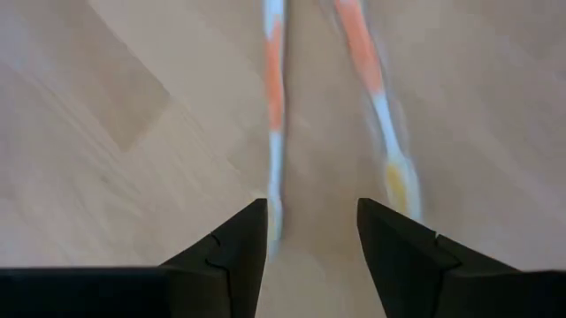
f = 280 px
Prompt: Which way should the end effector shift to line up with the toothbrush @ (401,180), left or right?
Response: right

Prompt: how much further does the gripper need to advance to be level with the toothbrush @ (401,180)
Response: 2.6 centimetres

